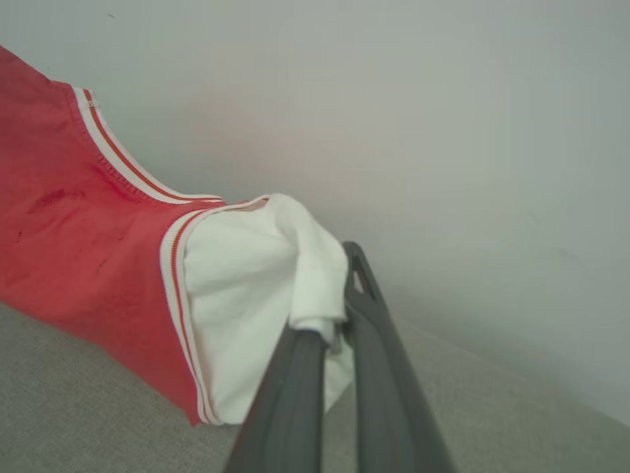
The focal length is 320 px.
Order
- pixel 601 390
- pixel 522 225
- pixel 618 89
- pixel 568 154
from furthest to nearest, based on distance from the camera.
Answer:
1. pixel 601 390
2. pixel 522 225
3. pixel 568 154
4. pixel 618 89

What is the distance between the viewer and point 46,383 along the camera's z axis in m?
0.22

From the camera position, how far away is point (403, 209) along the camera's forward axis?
39.4 centimetres

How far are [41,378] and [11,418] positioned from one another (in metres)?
0.03

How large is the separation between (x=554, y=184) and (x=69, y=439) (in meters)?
0.45

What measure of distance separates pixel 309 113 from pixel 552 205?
0.29 metres

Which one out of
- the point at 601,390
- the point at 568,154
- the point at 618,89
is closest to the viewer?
the point at 618,89

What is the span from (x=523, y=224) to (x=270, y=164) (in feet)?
1.05

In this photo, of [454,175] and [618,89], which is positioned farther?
[454,175]

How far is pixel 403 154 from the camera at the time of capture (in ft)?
1.17

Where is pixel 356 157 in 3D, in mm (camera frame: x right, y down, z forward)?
(50, -95, 383)

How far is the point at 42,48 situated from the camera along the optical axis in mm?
498

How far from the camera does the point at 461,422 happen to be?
25.2 centimetres

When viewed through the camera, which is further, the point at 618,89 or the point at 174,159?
the point at 174,159

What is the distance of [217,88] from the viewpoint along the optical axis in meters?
0.41

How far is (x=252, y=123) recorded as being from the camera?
1.364 feet

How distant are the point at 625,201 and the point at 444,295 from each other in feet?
0.75

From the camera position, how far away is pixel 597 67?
0.25m

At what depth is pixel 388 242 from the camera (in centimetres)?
42.9

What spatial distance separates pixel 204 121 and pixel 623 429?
0.59 meters

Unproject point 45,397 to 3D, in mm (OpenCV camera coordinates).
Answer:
(-179, 107, 216)

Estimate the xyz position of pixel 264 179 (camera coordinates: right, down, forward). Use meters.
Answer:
(-0.071, -0.081, 0.458)

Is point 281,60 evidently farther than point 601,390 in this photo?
No
